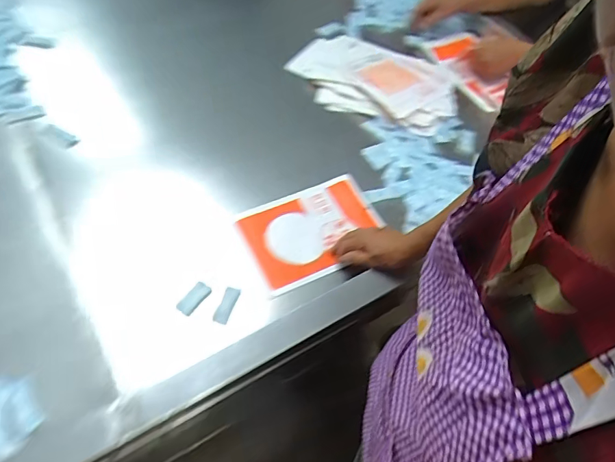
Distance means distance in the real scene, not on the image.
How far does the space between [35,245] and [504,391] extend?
704 mm

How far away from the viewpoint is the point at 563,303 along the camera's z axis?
0.199 metres

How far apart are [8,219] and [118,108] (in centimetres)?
63.8

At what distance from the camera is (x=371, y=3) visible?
3.977ft

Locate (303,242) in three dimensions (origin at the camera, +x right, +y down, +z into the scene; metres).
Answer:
(-0.008, 0.020, 0.760)

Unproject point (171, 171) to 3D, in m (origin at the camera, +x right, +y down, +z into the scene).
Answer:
(-0.486, -0.212, 1.590)

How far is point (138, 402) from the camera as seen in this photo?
52.8 cm

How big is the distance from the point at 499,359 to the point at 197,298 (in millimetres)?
499

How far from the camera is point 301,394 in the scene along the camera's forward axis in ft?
3.649

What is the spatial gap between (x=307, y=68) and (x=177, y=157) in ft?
2.468

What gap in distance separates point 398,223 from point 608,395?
2.132ft

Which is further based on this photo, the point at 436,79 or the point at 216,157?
the point at 216,157

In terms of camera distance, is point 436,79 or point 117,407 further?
point 436,79

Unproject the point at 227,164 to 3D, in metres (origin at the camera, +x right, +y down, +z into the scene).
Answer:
(-0.314, -0.263, 1.753)

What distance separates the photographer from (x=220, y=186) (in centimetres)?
178.0

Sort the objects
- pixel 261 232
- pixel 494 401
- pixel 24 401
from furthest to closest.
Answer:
pixel 261 232 > pixel 24 401 > pixel 494 401

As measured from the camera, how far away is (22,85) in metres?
0.866

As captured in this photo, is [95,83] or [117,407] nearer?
[117,407]

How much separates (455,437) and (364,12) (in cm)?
114.7

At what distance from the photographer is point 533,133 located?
0.304m

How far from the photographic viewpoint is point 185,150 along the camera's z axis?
5.182 ft

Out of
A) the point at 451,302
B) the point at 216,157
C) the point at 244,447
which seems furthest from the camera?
the point at 216,157

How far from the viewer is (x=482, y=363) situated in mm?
266
